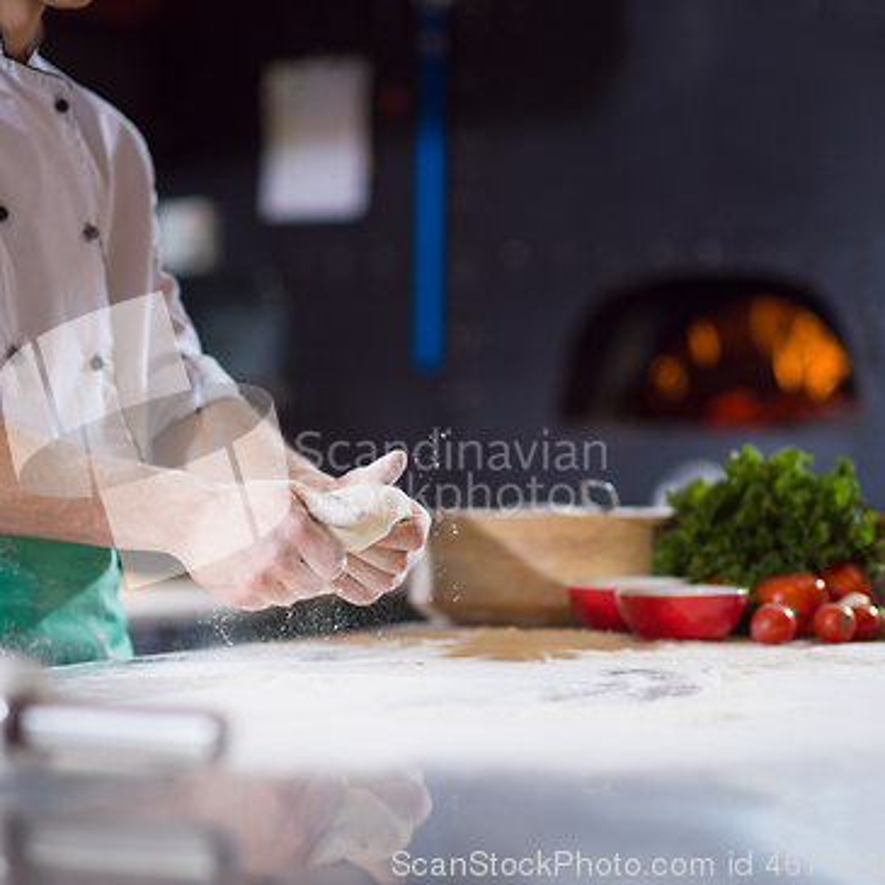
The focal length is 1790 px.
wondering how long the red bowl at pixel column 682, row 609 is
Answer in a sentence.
The physical length of the red bowl at pixel column 682, row 609 comes to roughly 0.13 m.

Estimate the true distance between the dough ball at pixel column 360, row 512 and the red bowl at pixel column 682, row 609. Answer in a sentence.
In the real scene, the dough ball at pixel column 360, row 512 and the red bowl at pixel column 682, row 609 are separated by 0.53 m, point to point.

